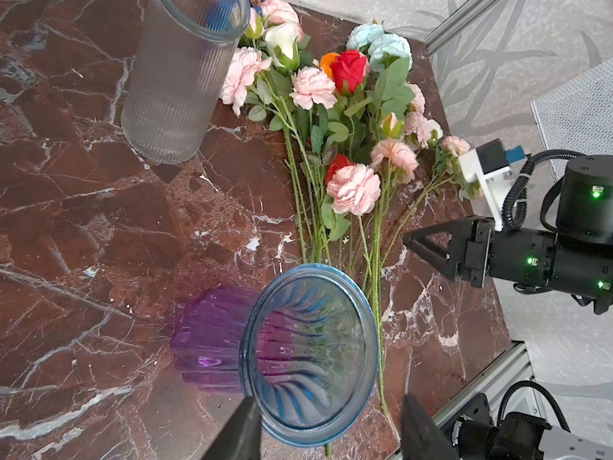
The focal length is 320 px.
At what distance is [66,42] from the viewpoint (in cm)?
37.0

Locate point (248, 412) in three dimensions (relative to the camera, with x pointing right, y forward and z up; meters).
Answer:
(-0.015, 0.086, -0.045)

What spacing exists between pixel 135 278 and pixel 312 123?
29.4 centimetres

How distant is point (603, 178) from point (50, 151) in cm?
51.1

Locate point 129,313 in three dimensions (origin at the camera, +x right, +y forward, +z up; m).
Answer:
(-0.182, 0.346, -0.081)

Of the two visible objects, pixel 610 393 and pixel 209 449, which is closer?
pixel 209 449

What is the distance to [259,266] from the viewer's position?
1.407 feet

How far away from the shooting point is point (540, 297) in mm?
686

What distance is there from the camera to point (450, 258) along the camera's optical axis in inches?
13.73

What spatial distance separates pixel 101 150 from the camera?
365 millimetres

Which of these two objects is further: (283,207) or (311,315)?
(283,207)

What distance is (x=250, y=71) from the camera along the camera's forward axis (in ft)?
1.31

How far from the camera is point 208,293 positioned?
1.196 ft

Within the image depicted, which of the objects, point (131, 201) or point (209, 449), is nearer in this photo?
point (209, 449)

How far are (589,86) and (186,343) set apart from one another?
0.71 meters

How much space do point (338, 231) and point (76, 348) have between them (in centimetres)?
32.0

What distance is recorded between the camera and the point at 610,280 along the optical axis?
27.1 cm

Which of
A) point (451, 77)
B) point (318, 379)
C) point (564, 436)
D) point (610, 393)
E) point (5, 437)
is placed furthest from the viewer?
point (451, 77)

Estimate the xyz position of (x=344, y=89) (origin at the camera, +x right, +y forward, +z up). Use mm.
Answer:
(62, 503, 207)

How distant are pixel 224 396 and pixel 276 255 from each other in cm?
17.1

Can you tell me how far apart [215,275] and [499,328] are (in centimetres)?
64.2

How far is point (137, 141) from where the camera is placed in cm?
36.7

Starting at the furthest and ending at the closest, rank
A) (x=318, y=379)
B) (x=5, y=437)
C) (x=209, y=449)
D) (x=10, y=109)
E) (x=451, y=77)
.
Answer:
(x=451, y=77)
(x=10, y=109)
(x=5, y=437)
(x=318, y=379)
(x=209, y=449)
